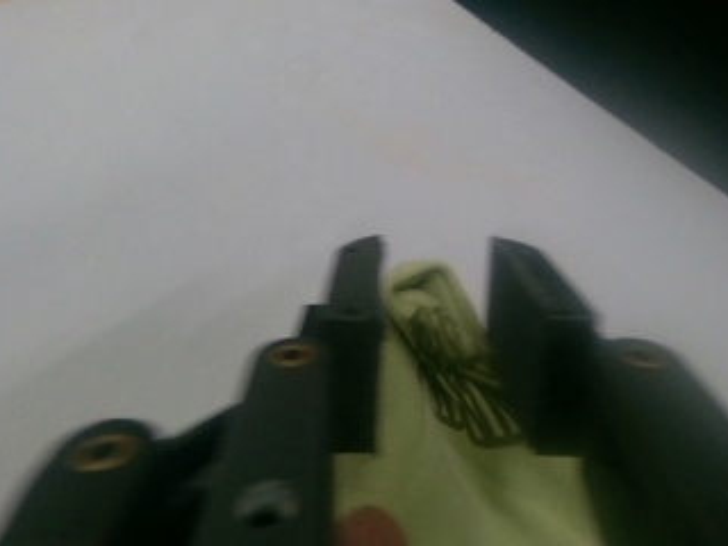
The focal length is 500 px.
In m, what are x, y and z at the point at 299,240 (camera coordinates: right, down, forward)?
(-0.024, -0.012, 0.188)

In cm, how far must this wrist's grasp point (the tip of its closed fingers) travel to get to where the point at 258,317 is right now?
7.3

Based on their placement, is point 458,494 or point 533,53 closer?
point 458,494

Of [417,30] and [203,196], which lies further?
[417,30]

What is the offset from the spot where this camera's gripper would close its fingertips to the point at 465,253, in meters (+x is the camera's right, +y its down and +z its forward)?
(0.028, -0.010, 0.093)

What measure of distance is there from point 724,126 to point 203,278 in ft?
1.00

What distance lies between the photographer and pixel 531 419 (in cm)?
8.6

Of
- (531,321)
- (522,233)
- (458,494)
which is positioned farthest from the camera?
(522,233)

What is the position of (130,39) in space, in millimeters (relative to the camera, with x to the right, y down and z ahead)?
(-107, -107, 230)

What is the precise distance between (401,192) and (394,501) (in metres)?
0.13

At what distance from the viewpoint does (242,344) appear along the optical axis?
15.7 centimetres

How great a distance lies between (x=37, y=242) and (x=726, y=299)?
0.942ft

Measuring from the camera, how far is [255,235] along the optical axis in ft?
0.61

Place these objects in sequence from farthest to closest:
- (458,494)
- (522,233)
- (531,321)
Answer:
(522,233) > (458,494) > (531,321)

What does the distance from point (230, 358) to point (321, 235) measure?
60 mm

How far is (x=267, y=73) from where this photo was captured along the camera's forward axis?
23.9 cm

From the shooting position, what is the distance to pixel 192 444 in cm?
6.5

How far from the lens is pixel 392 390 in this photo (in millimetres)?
147

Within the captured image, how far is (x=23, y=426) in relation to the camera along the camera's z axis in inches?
5.21

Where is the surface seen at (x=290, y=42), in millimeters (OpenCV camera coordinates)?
(-38, -120, 258)

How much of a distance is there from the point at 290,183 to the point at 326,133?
0.04m

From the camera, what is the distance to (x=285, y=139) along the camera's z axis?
0.22 m

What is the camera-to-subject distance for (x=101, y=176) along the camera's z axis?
184 mm

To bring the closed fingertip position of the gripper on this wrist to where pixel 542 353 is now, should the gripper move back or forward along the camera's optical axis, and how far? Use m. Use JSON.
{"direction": "back", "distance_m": 0.030}

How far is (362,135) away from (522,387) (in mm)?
166

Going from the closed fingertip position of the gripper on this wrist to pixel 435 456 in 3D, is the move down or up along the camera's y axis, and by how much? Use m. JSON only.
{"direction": "down", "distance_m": 0.047}

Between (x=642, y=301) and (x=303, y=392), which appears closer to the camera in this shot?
(x=303, y=392)
